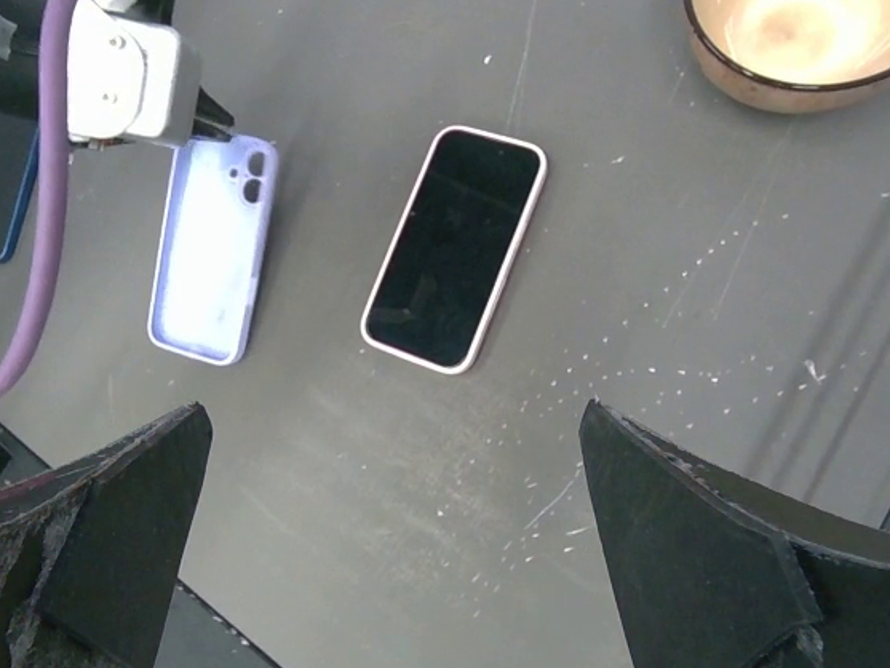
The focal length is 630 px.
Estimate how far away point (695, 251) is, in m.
0.361
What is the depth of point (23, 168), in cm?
49.9
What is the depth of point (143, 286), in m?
0.457
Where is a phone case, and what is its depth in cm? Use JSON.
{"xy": [221, 182], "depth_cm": 42.0}
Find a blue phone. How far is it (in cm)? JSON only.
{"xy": [0, 167], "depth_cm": 50.5}
